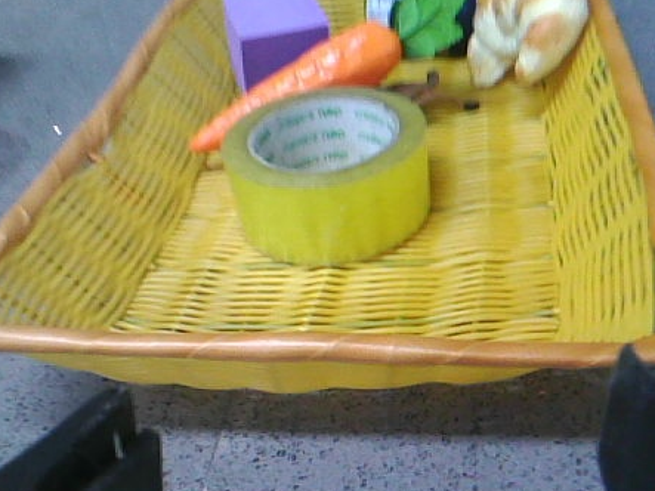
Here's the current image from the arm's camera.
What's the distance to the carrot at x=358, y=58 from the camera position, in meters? ~0.439m
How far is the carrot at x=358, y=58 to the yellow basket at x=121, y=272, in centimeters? ~18.7cm
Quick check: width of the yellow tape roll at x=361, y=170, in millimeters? ~100mm
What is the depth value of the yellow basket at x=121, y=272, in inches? ~14.5in
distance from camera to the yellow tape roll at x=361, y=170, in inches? ~14.0in
